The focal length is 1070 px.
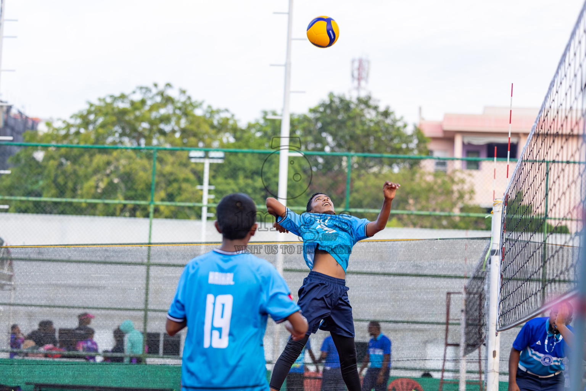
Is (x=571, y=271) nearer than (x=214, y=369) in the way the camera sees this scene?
No

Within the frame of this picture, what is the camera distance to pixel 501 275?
1013 centimetres

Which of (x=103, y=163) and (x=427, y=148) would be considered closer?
(x=103, y=163)

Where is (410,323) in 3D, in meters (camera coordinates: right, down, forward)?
(1.33, 1.44, 12.15)

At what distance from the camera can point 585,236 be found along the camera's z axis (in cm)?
396

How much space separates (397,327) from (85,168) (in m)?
10.9

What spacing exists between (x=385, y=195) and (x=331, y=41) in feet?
22.3

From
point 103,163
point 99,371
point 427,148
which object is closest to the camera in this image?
point 99,371

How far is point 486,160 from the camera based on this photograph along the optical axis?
17.5 meters

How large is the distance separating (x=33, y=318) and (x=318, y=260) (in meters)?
4.41

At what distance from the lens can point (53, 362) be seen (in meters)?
11.7

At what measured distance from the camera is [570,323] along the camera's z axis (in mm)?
11672

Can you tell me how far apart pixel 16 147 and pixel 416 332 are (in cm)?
1170

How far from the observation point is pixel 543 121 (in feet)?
26.3

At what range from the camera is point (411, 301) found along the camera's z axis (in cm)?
1231

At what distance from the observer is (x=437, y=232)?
70.0ft

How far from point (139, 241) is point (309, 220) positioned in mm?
13324

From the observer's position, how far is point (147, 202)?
19469 millimetres

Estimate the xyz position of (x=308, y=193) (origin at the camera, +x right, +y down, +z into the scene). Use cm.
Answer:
(32, -4, 2270)

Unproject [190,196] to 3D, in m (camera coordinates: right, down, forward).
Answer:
(-2.11, 0.02, 22.05)

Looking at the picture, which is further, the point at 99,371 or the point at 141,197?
the point at 141,197

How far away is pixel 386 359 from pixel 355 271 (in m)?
1.17

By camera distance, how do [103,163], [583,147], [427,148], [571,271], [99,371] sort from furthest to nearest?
[427,148] → [103,163] → [99,371] → [571,271] → [583,147]
